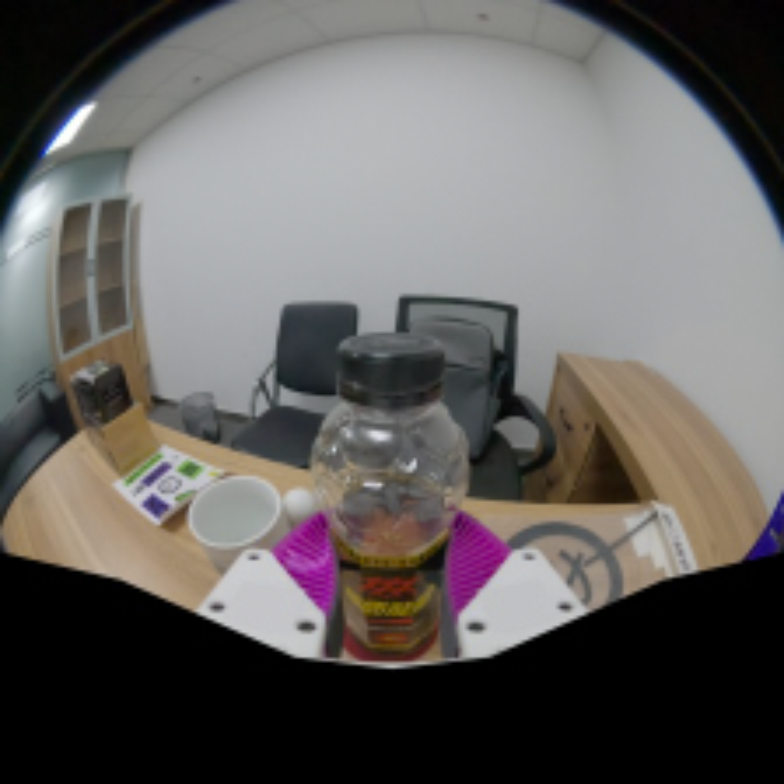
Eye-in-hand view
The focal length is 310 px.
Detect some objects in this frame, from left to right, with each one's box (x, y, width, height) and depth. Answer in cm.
1. white cup: [189, 476, 98, 98]; 25.1 cm
2. black office chair: [231, 301, 126, 168]; 125.6 cm
3. white egg: [284, 486, 34, 42]; 24.5 cm
4. black office chair: [396, 294, 160, 206]; 89.0 cm
5. black backpack: [410, 318, 98, 140]; 91.5 cm
6. wooden cabinet: [525, 364, 112, 140]; 67.5 cm

